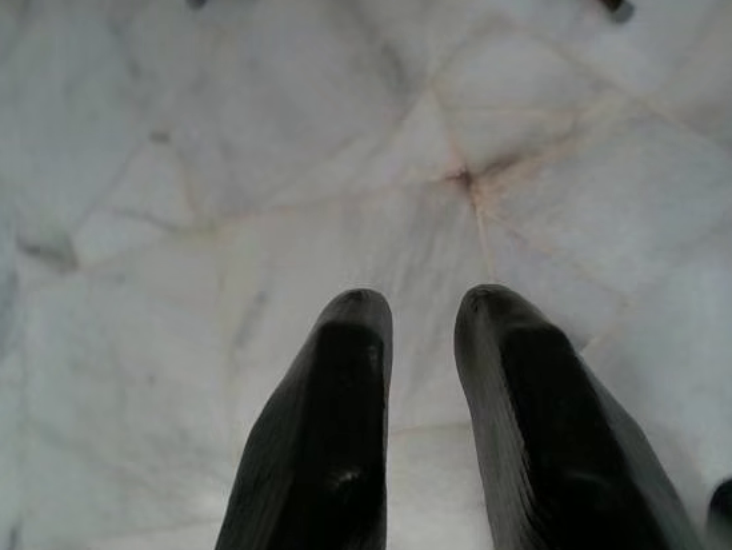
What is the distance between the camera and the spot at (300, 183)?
The spot at (300, 183) sits about 785 millimetres away.

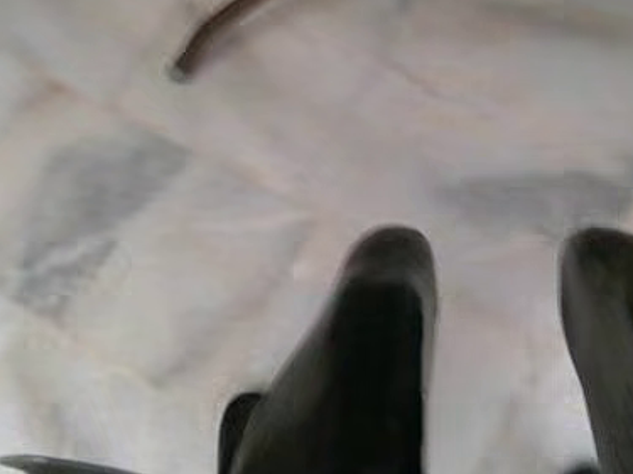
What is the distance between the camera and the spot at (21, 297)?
The spot at (21, 297) sits about 841 millimetres away.

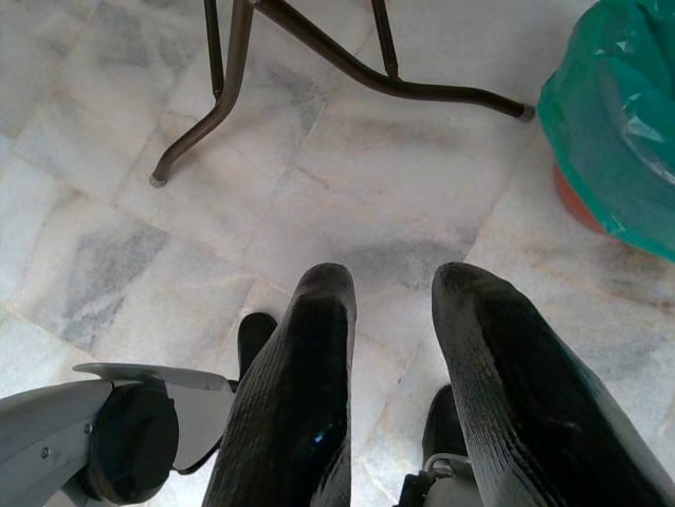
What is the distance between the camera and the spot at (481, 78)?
The spot at (481, 78) sits about 690 millimetres away.

